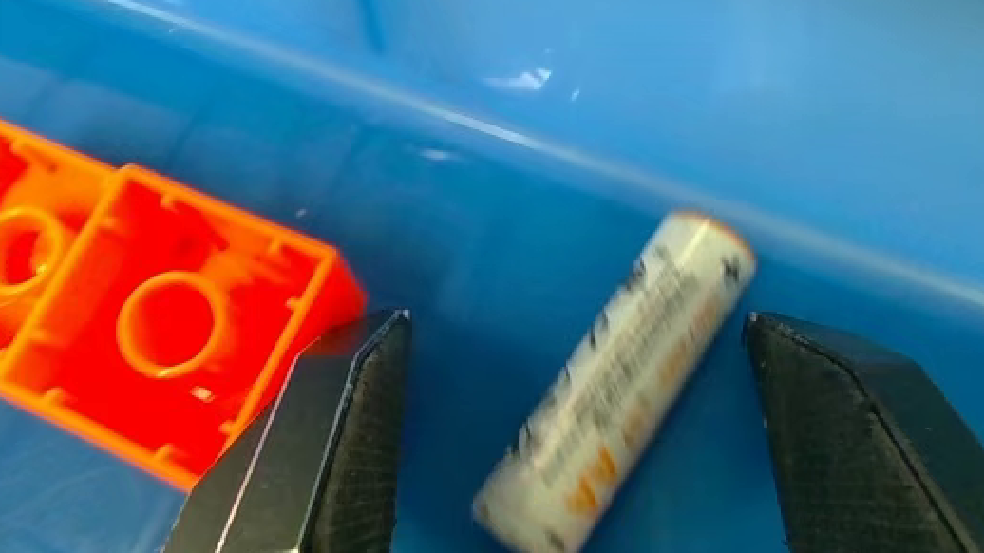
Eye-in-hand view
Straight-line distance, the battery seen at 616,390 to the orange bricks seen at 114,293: 6.9 centimetres.
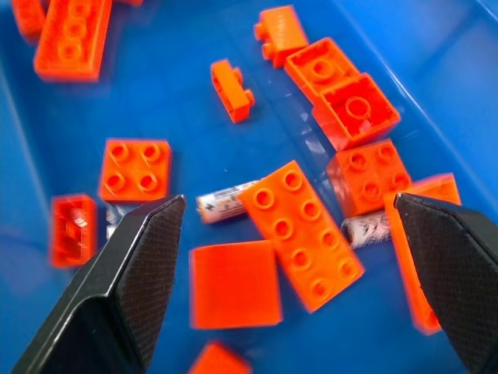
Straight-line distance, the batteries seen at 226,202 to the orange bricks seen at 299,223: 3.4 centimetres.
